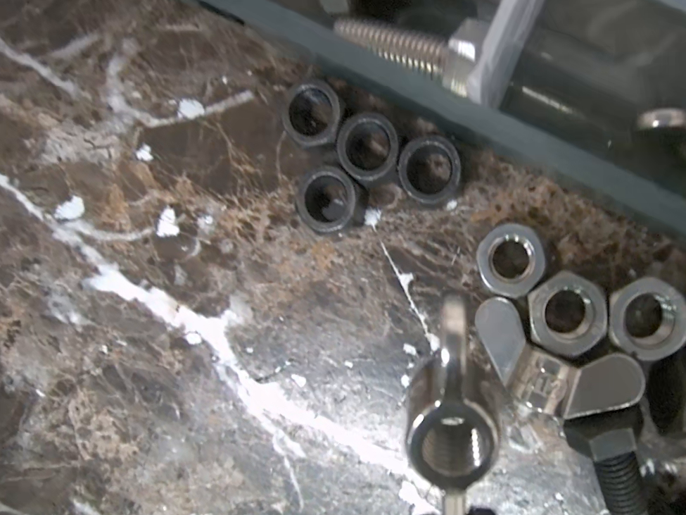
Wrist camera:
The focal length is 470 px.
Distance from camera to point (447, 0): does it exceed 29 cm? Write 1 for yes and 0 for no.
0
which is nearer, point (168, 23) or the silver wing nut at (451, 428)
the silver wing nut at (451, 428)
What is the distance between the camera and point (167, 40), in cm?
approx. 19.2 cm
